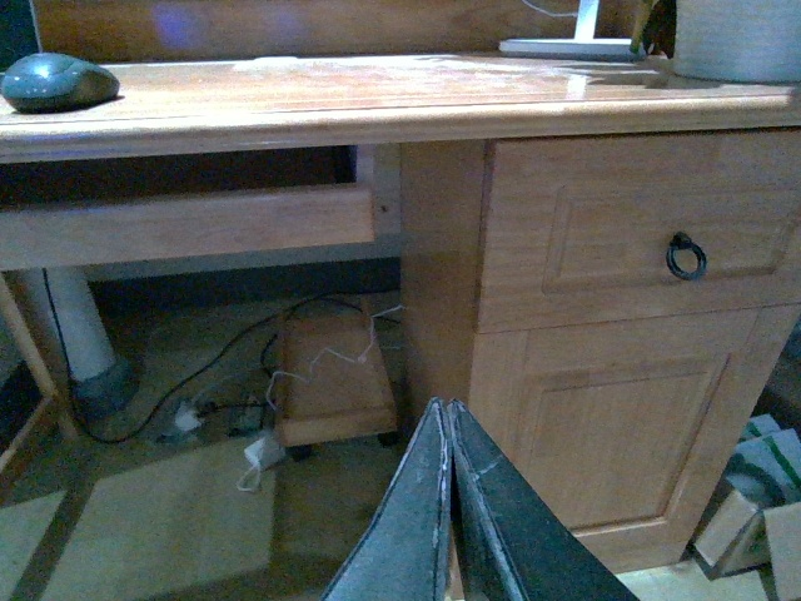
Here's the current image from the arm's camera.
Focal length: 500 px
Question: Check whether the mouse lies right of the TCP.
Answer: no

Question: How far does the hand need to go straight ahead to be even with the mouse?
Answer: I'd say 324mm.

